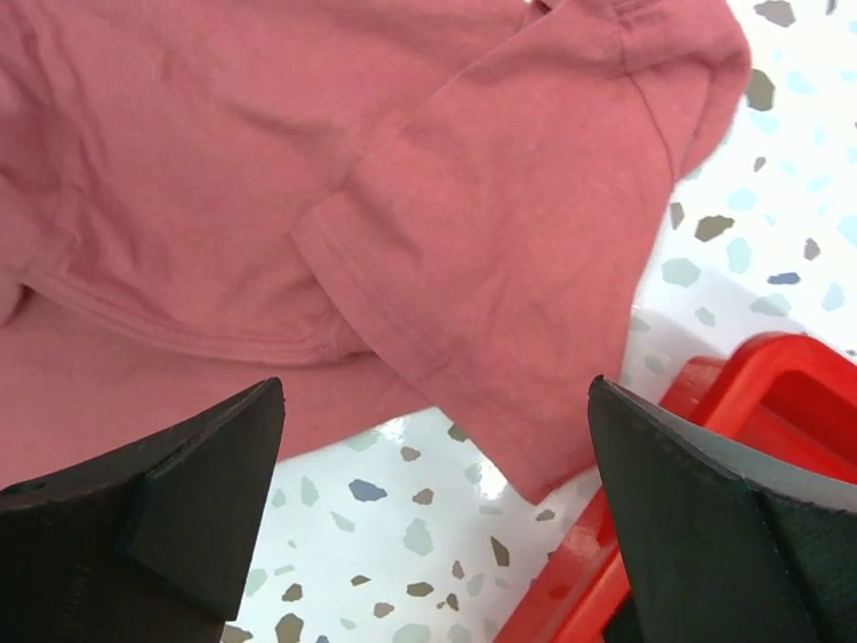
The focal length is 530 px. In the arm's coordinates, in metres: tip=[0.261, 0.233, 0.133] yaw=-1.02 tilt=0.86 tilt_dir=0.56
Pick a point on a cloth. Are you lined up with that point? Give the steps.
Cloth: pixel (391, 206)
Where the gripper would land if lowered vertically: (437, 360)
Offset right in the image ≈ -0.023 m
Offset up in the image ≈ 0.077 m
Image right, in the arm's axes = (cos(yaw), sin(yaw)) = (cos(-1.02), sin(-1.02)) = (0.523, -0.852)
Image up, in the arm's axes = (-sin(yaw), cos(yaw)) = (0.852, 0.523)
Move = offset right × image right + offset up × image up = -0.023 × (0.523, -0.852) + 0.077 × (0.852, 0.523) = (0.054, 0.060) m
Goal = tip + move = (0.261, 0.233) + (0.054, 0.060) = (0.315, 0.293) m
Length of the move = √(0.054² + 0.060²) = 0.081 m
Lined up (within 0.02 m)? 0.081 ≥ 0.02, so no
